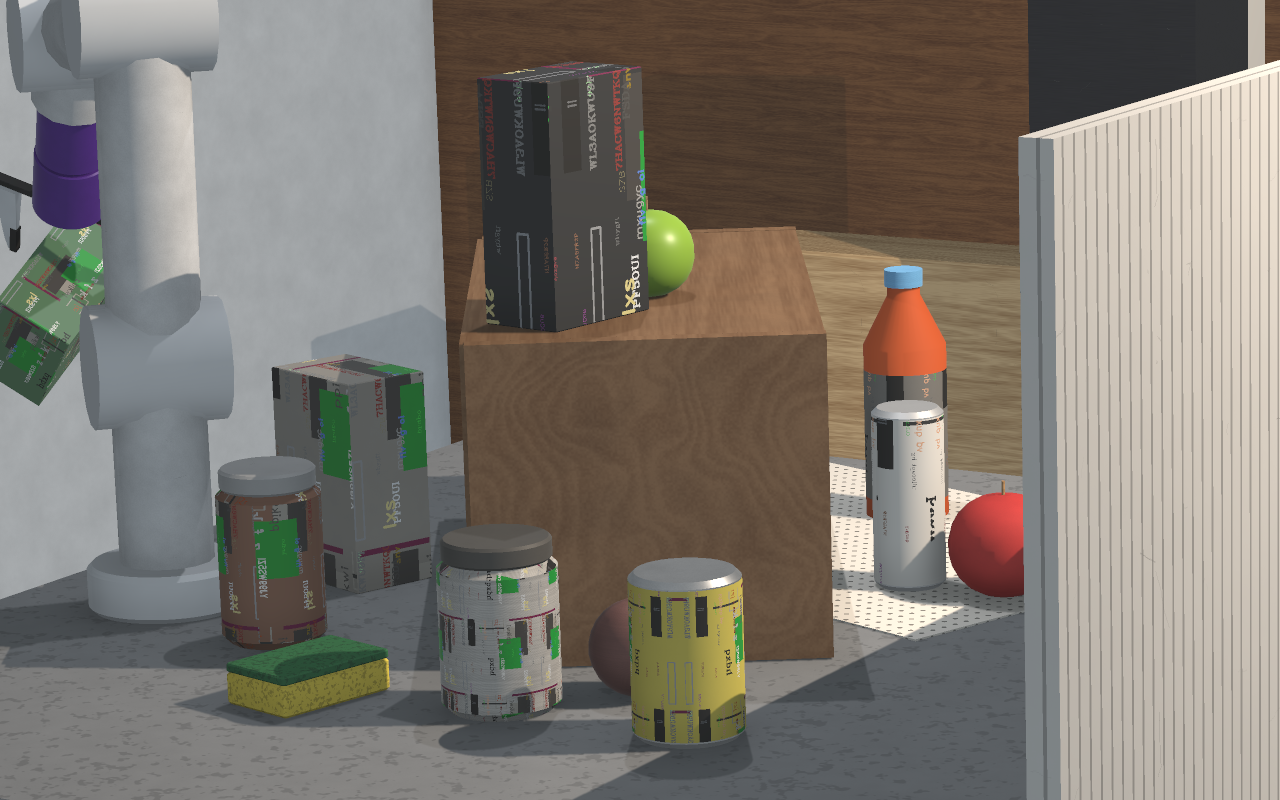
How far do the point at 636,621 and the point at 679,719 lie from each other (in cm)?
6.8

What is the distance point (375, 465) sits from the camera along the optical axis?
9.905ft

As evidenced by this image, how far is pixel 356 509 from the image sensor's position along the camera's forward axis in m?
3.013

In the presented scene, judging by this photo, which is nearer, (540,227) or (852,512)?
(540,227)

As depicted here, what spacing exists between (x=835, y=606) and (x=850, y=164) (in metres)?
3.149

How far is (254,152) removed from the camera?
622.1cm

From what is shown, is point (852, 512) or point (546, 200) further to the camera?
point (852, 512)

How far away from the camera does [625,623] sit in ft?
8.862

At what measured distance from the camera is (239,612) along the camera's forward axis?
113.13 inches

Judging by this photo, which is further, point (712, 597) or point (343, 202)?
point (343, 202)

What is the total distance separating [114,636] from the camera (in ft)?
9.609

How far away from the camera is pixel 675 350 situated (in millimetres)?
2761

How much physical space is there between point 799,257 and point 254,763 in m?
0.677

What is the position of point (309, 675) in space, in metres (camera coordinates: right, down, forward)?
(-0.221, 0.184, 2.714)

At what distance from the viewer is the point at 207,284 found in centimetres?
617.0

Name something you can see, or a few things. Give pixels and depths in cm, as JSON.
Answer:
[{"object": "sponge", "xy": [308, 676], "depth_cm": 271.3}]

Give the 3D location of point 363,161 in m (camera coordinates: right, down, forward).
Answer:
(-0.437, -0.377, 6.416)

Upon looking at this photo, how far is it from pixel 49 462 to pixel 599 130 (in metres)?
3.263
